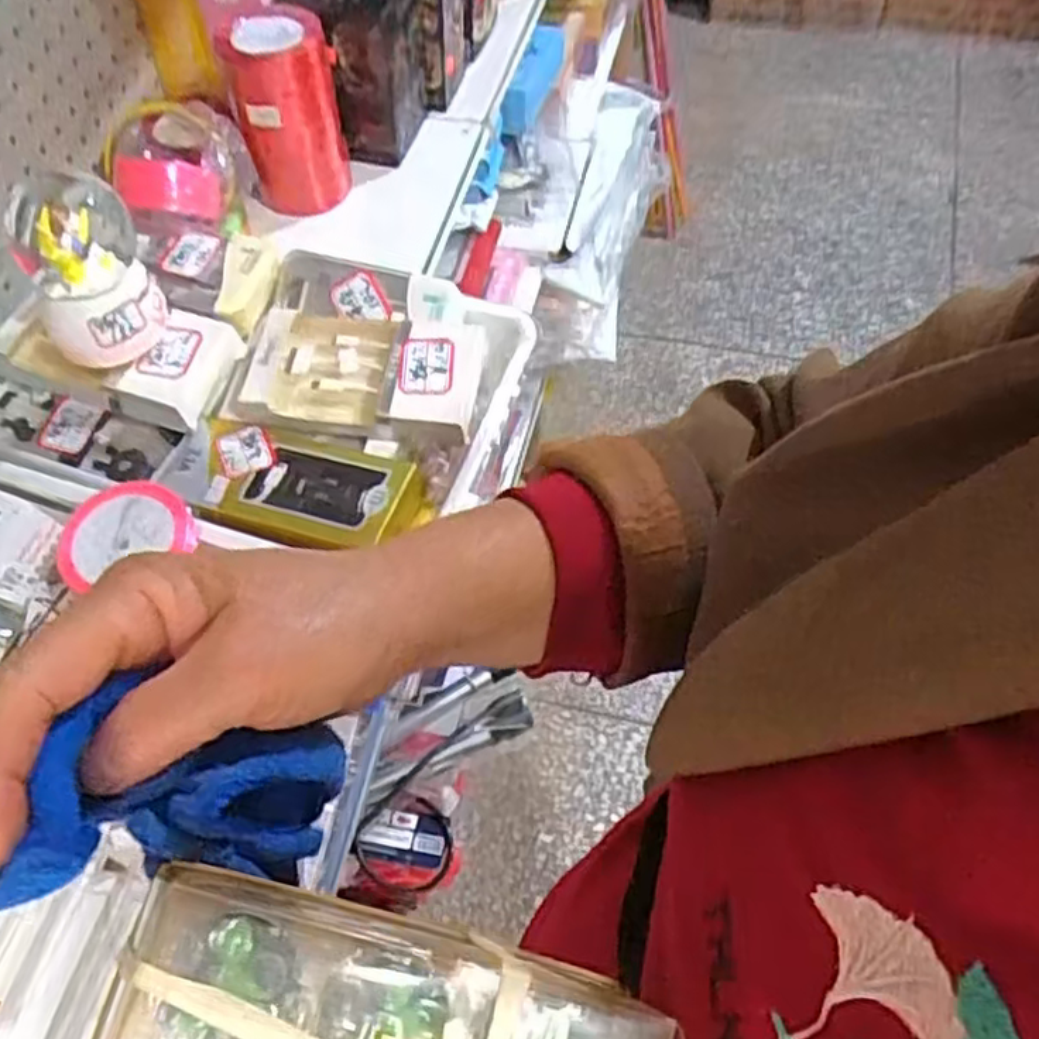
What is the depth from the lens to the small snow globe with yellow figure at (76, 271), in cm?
59.9
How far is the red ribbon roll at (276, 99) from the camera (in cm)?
77.4
